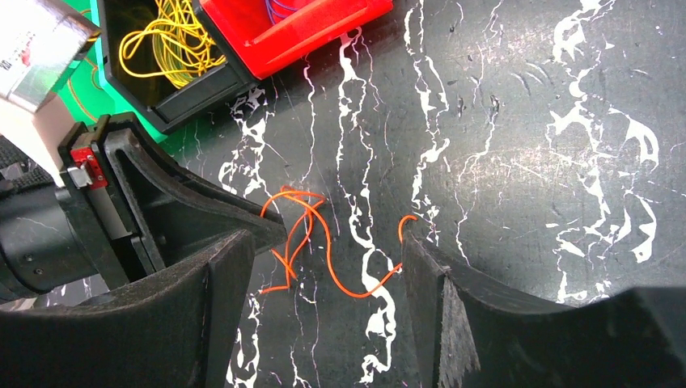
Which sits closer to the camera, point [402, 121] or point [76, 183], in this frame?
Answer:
point [76, 183]
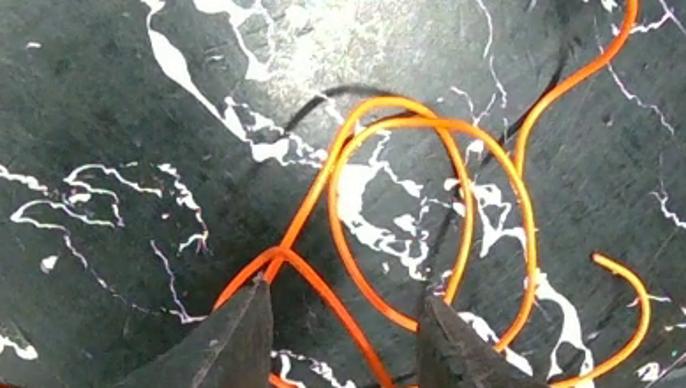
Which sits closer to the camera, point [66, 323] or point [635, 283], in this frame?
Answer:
point [66, 323]
